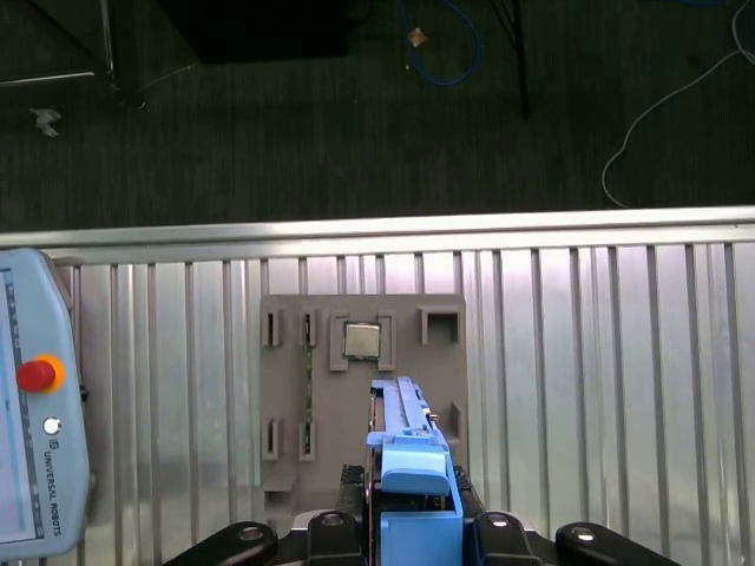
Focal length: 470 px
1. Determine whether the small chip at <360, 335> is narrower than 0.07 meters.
Yep.
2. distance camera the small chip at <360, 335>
45.6 centimeters.
